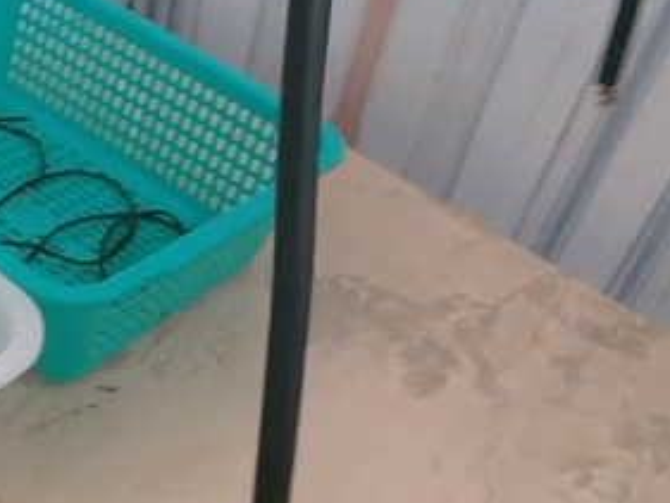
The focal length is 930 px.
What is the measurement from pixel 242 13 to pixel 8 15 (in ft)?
0.844

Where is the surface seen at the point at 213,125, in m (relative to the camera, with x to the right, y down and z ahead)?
(-0.087, -0.088, 0.668)

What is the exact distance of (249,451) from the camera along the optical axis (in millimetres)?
530

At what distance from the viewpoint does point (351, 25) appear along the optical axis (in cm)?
86.7

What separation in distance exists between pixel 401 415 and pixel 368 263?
15.2cm

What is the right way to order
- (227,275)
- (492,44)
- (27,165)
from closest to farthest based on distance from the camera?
1. (227,275)
2. (27,165)
3. (492,44)

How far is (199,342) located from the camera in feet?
1.936

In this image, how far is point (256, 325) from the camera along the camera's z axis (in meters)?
0.617

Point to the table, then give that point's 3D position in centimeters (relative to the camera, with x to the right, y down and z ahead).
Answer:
(556, 446), at (14.3, 12.7, 60.1)

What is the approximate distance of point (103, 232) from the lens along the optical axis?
0.646m

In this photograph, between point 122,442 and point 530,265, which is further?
point 530,265

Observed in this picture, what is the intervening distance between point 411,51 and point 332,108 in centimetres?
10.4

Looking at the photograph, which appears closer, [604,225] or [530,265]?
[530,265]

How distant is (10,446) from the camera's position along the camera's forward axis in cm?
48.9

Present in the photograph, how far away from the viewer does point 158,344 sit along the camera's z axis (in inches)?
22.80

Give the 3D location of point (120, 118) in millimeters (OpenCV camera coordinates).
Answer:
(-163, -100, 707)

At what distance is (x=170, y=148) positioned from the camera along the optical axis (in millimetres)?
691

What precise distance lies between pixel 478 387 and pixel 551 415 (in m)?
0.053
